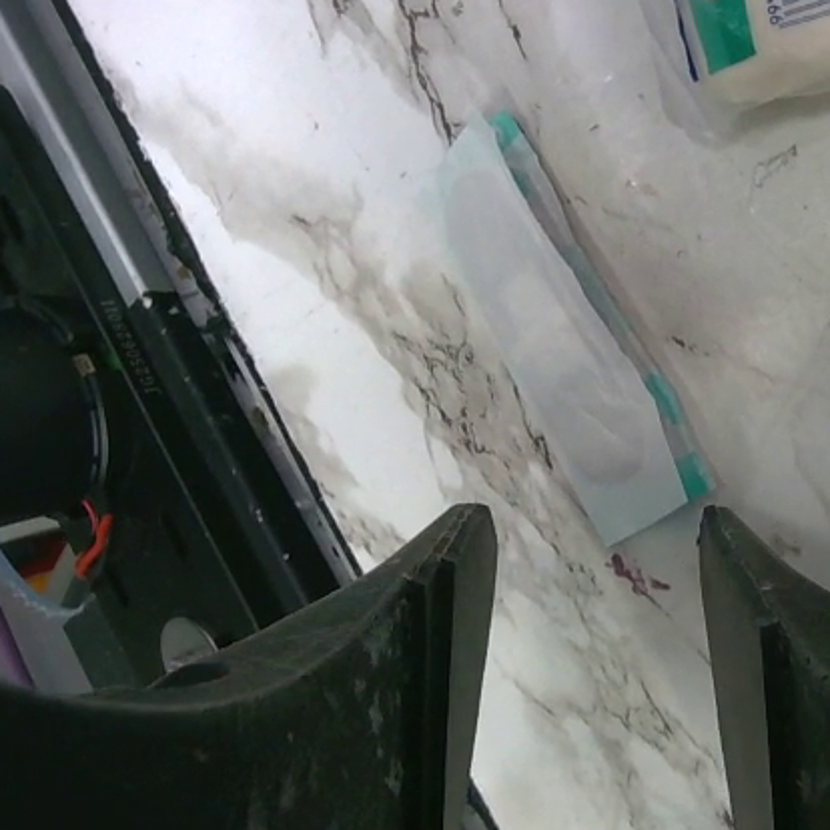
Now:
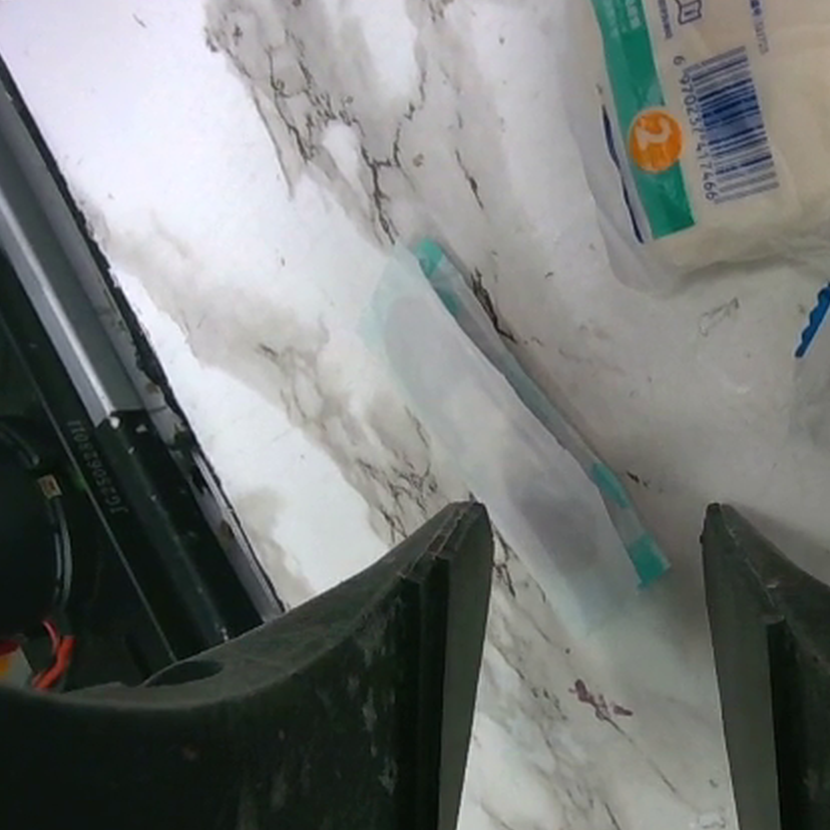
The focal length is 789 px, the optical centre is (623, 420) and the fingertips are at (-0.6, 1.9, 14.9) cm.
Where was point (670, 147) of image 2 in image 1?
out of view
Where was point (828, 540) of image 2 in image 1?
out of view
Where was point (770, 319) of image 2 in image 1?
out of view
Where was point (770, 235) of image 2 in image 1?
out of view
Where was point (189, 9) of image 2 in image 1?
out of view
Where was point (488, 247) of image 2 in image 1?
[531, 101]
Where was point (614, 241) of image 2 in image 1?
[668, 78]
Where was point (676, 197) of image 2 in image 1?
[737, 25]
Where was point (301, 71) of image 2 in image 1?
out of view
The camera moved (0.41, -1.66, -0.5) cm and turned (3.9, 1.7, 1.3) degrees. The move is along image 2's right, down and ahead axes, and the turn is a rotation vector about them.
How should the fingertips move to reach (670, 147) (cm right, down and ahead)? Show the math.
In image 1: out of view, so can't triangulate
Estimated depth ≈ 13.1 cm
Right of the camera = (x - centre x) × depth / focal length = (670 - 623) × 13.1 / 789 = 0.8 cm
Down from the camera = (y - centre y) × depth / focal length = (147 - 420) × 13.1 / 789 = -4.5 cm
Offset = (right, down, depth) - fingertips = (0.8, -4.5, 13.1) - (-0.6, 1.9, 14.9) = (1.4, -6.4, -1.8) cm
Between the fingers? no
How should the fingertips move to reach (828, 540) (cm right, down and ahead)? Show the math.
In image 1: out of view, so can't triangulate
Estimated depth ≈ 14.4 cm
Right of the camera = (x - centre x) × depth / focal length = (828 - 623) × 14.4 / 789 = 3.7 cm
Down from the camera = (y - centre y) × depth / focal length = (540 - 420) × 14.4 / 789 = 2.2 cm
Offset = (right, down, depth) - fingertips = (3.7, 2.2, 14.4) - (-0.6, 1.9, 14.9) = (4.3, 0.3, -0.5) cm
Between the fingers? maybe
